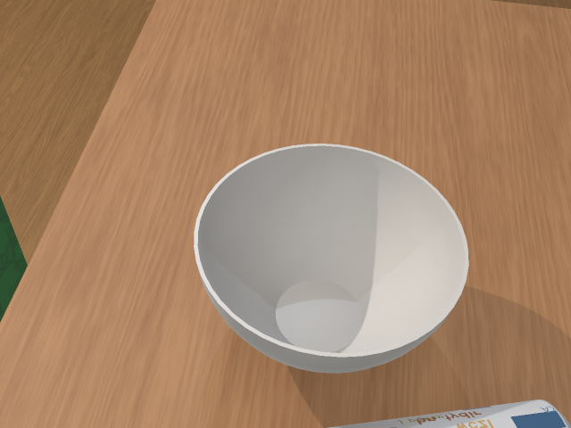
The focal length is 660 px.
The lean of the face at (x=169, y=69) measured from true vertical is 90 deg.
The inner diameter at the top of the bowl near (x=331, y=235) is 14.5 centimetres.
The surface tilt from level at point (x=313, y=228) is 54 deg.
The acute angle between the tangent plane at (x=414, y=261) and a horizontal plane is 59 deg.
